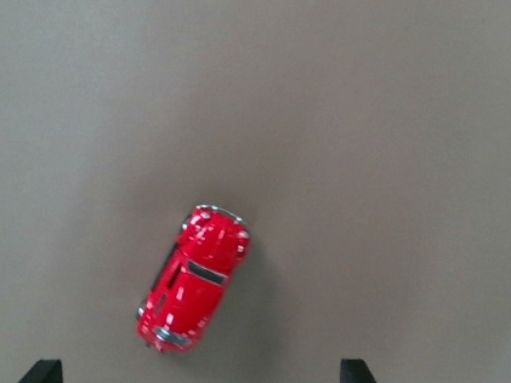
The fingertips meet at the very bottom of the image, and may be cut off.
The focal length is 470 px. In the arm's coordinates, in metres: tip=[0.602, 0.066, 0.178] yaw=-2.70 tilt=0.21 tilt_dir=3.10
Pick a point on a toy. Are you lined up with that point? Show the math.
Toy: at (181, 304)
Where the gripper would land: (171, 240)
Error right in the image ≈ 0.003 m
Error up in the image ≈ -0.033 m
Image right, in the arm's axes = (cos(yaw), sin(yaw)) = (cos(-2.70), sin(-2.70)) = (-0.904, -0.427)
Image up, in the arm's axes = (-sin(yaw), cos(yaw)) = (0.427, -0.904)
Move = error right · image right + error up · image up = 0.003 · (-0.904, -0.427) + (-0.033) · (0.427, -0.904) = (-0.017, 0.029) m
Goal = tip + move = (0.602, 0.066) + (-0.017, 0.029) = (0.585, 0.095) m
Length of the move = √((-0.017)² + 0.029²) = 0.034 m
Lined up (within 0.02 m)? 0.034 ≥ 0.02, so no
